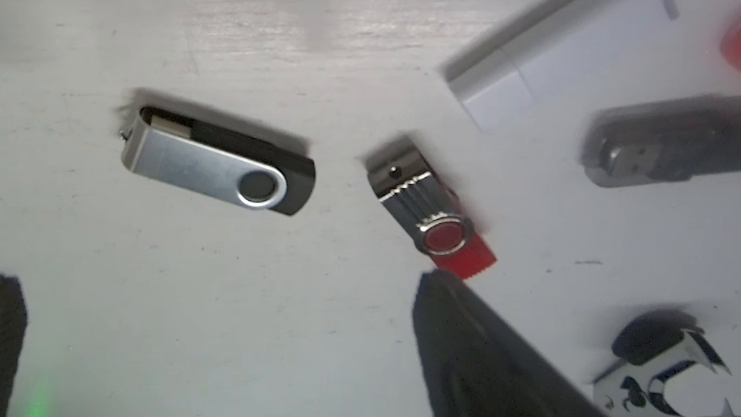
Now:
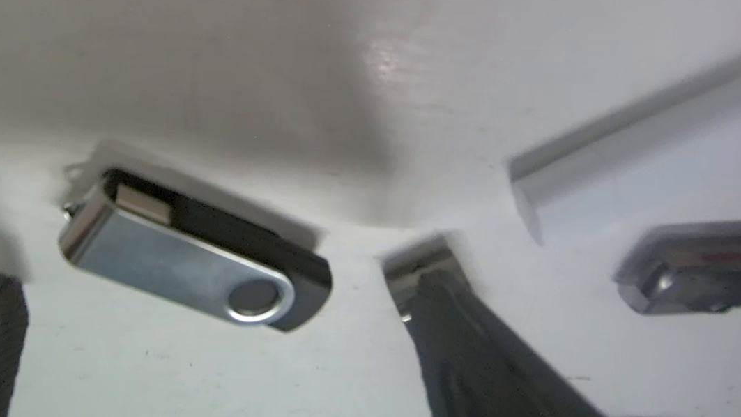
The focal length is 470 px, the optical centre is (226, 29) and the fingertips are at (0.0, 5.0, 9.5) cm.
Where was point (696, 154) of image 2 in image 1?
[584, 41]
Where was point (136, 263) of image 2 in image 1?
[171, 165]
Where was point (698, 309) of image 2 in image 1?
[660, 179]
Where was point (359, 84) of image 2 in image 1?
[301, 25]
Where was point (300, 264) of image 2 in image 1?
[289, 162]
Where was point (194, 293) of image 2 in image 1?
[214, 186]
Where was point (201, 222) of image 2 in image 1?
[212, 136]
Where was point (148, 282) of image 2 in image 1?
[181, 180]
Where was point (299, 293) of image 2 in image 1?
[290, 182]
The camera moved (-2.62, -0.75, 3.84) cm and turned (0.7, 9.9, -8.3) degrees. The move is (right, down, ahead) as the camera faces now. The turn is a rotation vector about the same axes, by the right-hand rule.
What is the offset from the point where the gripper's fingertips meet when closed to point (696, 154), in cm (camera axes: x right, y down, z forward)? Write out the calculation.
Match in image 1: (584, 41)
Lens distortion: small
Without the rotation = (584, 41) rotated by (-0.7, -9.9, 8.3) degrees = (465, 86)
Shift in x = 465 - 696 = -231 px
Pixels from centre = 465 - 226 = 239 px
Depth = (focal length * move right - pixels from centre * move ahead) / shift = (470 * (-2.62) - 239 * 3.84) / (-231) = (-1231.4 - 917.76) / (-231) = -2149.16 / (-231) = 9.3 cm
Right of the camera: about 9.4 cm
Down from the camera: about 2.3 cm
From the fingertips = (right, down, depth) - fingertips = (9.4, 2.3, 9.3) - (0.0, 5.0, 9.5) = (9.4, -2.7, -0.2) cm
Between the fingers? no
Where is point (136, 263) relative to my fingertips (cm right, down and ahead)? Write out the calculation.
Match in image 1: (171, 165)
Lens distortion: small
Without the rotation = (171, 165) rotated by (-0.7, -9.9, 8.3) degrees = (65, 161)
Shift in y = 161 - 263 = -102 px
Pixels from centre = 161 - 29 = 132 px
Depth = (focal length * move down - pixels from centre * move ahead) / shift = (470 * (-0.75) - 132 * 3.84) / (-102) = (-352.5 - 506.88) / (-102) = -859.38 / (-102) = 8.4 cm
Right of the camera: about -1.6 cm
Down from the camera: about 3.9 cm
From the fingertips = (right, down, depth) - fingertips = (-1.6, 3.9, 8.4) - (0.0, 5.0, 9.5) = (-1.6, -1.1, -1.1) cm
Between the fingers? maybe
